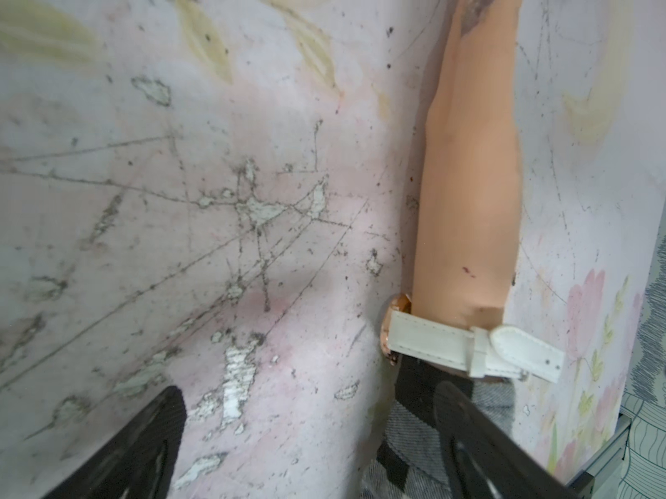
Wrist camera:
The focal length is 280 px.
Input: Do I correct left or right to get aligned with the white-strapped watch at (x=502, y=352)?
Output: Right
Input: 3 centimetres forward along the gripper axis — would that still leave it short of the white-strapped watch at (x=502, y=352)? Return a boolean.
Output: False
